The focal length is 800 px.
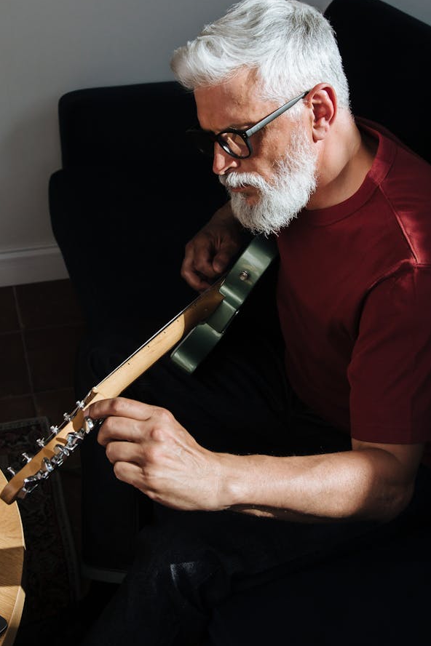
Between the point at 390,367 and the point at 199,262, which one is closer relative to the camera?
the point at 390,367

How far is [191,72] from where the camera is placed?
1.23 m

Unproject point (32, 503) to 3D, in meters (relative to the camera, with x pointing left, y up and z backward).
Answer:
(0.41, -0.41, -1.82)

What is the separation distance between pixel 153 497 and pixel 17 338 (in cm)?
125

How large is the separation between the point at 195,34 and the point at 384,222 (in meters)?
1.16

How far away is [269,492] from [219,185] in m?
1.16

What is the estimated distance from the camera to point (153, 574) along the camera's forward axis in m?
1.25

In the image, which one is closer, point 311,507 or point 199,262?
point 311,507

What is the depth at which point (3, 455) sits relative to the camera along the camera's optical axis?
6.30ft

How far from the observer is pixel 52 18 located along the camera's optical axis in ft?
6.73

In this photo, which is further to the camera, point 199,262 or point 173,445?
point 199,262

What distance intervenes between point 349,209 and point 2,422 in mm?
1128

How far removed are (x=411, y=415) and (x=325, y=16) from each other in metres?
1.28

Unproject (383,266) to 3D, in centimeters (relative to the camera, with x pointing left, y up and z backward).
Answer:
(-26, 9, -123)

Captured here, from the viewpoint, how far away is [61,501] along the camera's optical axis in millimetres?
1829

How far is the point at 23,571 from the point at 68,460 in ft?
2.59

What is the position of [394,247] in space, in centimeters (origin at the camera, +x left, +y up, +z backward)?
(-27, 11, -122)

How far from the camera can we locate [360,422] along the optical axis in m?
1.20

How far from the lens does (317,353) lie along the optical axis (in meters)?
1.42

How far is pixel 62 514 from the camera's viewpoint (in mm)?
1797

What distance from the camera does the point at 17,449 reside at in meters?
1.94
